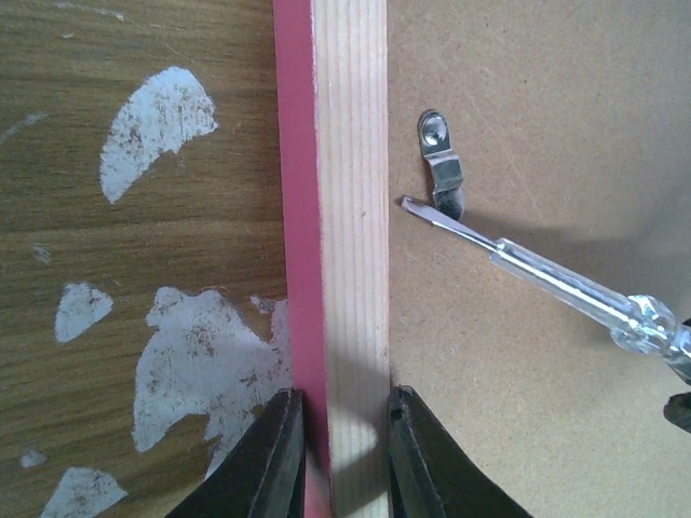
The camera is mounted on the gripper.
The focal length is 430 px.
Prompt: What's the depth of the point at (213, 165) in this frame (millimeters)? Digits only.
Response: 82

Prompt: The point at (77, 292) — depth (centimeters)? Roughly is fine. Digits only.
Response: 7

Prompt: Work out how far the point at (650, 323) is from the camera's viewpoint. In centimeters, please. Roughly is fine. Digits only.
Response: 9

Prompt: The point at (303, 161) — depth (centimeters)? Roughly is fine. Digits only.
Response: 8

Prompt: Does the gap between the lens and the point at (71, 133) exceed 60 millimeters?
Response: yes

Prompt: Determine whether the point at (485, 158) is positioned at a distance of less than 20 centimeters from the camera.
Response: yes

